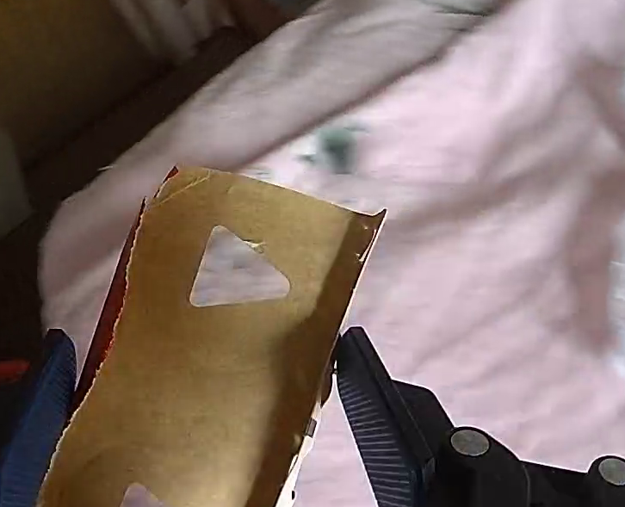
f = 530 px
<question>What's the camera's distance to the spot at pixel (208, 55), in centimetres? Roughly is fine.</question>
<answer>about 152 cm</answer>
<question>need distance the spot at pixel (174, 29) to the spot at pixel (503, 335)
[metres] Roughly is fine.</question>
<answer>about 1.62 m</answer>
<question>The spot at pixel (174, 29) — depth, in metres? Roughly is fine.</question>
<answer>about 1.54 m</answer>
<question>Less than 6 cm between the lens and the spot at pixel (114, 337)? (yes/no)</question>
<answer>no</answer>
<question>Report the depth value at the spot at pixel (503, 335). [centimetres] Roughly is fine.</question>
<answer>about 19 cm</answer>
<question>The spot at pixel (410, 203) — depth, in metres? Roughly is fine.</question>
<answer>about 0.22 m</answer>
